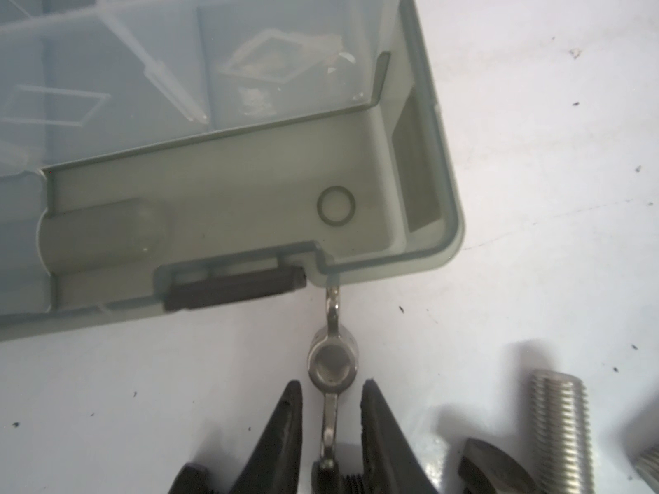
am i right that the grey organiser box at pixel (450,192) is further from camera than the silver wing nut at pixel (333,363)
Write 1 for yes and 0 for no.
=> 0
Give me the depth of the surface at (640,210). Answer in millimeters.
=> Around 108 millimeters
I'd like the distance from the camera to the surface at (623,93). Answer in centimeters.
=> Around 11 centimeters
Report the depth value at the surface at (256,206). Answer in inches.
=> Around 4 inches
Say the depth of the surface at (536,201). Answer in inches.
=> Around 4 inches
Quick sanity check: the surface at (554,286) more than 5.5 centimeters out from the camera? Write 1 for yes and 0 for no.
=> 1
